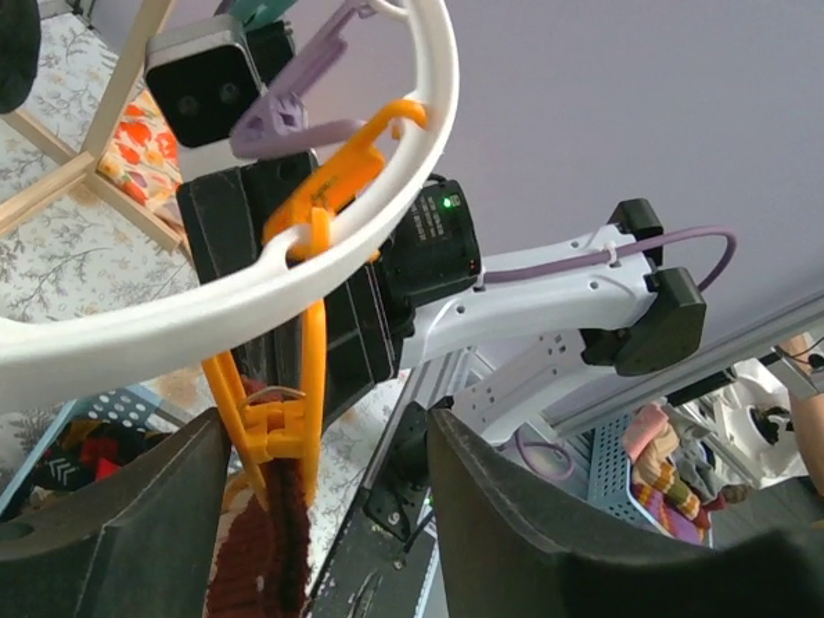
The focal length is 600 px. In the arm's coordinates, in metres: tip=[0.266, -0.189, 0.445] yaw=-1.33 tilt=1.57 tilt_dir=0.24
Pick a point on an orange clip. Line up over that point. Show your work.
Orange clip: at (280, 416)
Spot straight below the gripper: below the image
Offset right in the image ≈ -0.013 m
Offset up in the image ≈ -0.005 m (measured parallel to the ground, though from here the point appears above the landing spot)
Image right, in the arm's axes = (cos(yaw), sin(yaw)) = (cos(-1.33), sin(-1.33)) = (0.238, -0.971)
Image up, in the arm's axes = (-sin(yaw), cos(yaw)) = (0.971, 0.238)
Move = offset right · image right + offset up · image up = -0.013 · (0.238, -0.971) + (-0.005) · (0.971, 0.238) = (-0.008, 0.011) m
Target = tip + move = (0.266, -0.189) + (-0.008, 0.011) = (0.258, -0.178) m
Distance to move = √((-0.008)² + 0.011²) = 0.014 m
Lined up before moving (within 0.02 m)? 0.014 < 0.02, so yes
